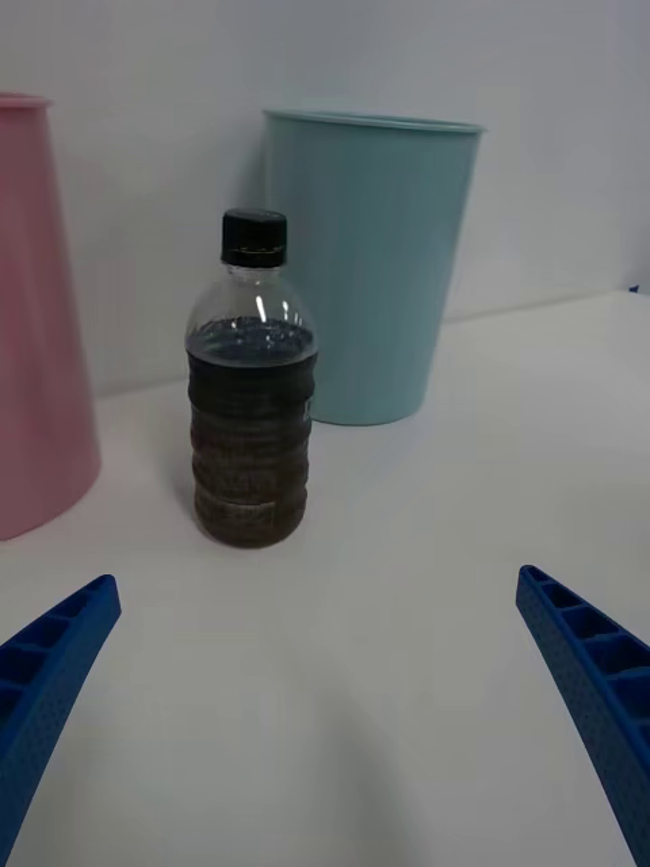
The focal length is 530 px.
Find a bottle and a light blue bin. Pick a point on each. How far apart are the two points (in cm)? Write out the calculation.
Bottle: pixel (253, 382), depth ≈ 25.8 cm
Light blue bin: pixel (366, 256), depth ≈ 37.1 cm
Offset across the image ≈ 11.8 cm
Depth offset = 37.1 - 25.8 = 11.3 cm
Distance = √(offset across the image² + depth offset²) = √(11.8² + 11.3²) = 16.3 cm
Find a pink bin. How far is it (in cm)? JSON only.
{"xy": [34, 312], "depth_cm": 27.3}
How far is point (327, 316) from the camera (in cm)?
39.6
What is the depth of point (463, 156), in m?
0.36
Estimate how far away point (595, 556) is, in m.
0.33
